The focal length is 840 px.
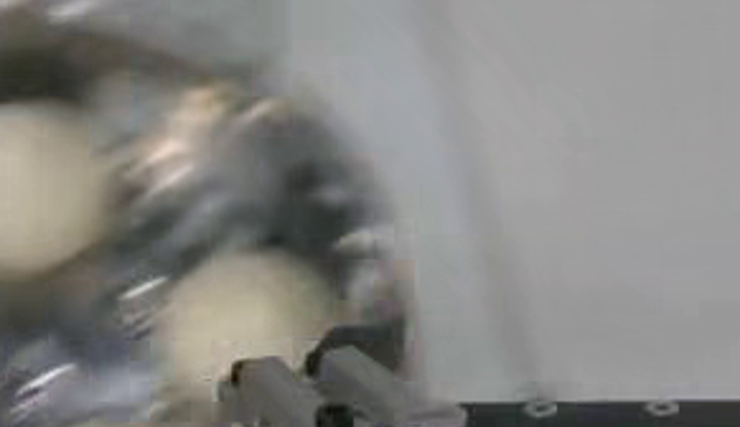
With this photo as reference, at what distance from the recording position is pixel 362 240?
1.234ft

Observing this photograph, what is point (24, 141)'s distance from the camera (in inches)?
15.38

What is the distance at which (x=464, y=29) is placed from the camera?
69.0 centimetres

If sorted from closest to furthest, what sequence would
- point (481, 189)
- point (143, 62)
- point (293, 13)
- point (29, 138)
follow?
point (29, 138) < point (143, 62) < point (481, 189) < point (293, 13)

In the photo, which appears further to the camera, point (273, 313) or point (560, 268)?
point (560, 268)

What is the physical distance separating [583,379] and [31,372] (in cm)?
30.8

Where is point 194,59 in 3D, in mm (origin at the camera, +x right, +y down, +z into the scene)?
(-80, -73, 413)

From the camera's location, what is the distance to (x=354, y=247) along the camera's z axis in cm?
37.8

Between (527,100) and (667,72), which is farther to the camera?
(527,100)

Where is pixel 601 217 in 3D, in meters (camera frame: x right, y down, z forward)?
(0.143, 0.003, 0.508)

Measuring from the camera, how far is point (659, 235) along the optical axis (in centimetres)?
44.8

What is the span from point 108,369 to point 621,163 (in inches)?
11.39

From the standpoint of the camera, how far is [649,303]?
17.99 inches

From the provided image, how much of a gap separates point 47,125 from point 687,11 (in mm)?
315

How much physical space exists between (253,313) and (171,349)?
37mm

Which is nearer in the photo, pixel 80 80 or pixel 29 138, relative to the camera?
pixel 29 138

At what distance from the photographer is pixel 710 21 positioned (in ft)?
1.314

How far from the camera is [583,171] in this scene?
0.527 metres

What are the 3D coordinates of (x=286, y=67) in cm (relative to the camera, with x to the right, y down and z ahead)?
(-6.5, -11.8, 69.5)

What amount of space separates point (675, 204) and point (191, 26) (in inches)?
16.42

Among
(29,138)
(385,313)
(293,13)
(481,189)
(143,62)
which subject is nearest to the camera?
(385,313)

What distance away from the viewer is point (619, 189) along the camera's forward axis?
0.489 meters

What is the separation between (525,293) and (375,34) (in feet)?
0.910
